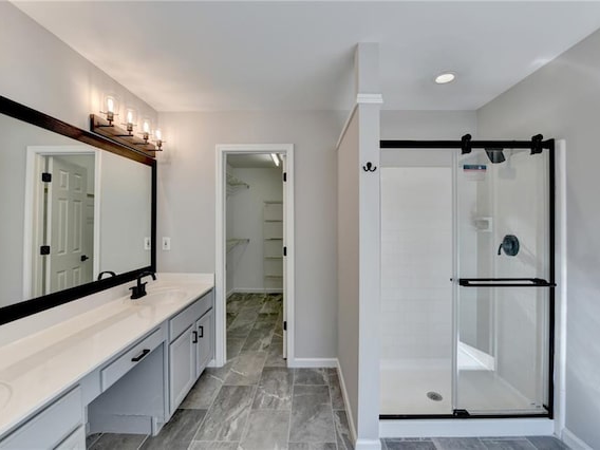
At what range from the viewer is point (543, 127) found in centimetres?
175

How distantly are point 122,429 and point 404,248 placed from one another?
2620 millimetres

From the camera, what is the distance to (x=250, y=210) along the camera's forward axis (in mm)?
5251

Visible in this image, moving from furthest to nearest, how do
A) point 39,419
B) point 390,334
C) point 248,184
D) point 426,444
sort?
point 248,184 → point 390,334 → point 426,444 → point 39,419

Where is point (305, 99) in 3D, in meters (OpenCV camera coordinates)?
(0.07, -1.14, 2.34)

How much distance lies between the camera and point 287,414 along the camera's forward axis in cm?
189

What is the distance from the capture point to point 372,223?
1481mm

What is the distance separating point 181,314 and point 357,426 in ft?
4.62

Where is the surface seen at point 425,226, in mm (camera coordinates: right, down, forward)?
(1282, 15, 2523)

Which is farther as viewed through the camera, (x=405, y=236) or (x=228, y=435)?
(x=405, y=236)

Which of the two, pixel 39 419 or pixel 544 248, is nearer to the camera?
pixel 39 419

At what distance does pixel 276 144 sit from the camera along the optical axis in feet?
8.34

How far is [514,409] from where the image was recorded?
5.64 ft

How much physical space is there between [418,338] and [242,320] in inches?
93.5

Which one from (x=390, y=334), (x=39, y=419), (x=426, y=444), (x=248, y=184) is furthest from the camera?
(x=248, y=184)

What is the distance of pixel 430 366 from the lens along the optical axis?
8.06ft

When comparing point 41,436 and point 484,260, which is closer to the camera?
point 41,436

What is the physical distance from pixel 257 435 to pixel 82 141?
2.28 m

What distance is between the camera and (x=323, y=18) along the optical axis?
1394 millimetres

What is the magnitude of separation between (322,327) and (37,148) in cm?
243

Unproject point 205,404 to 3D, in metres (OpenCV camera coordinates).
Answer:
(-0.72, 1.39, 2.04)

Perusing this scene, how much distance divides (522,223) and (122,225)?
3.12 metres

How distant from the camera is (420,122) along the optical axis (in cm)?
251
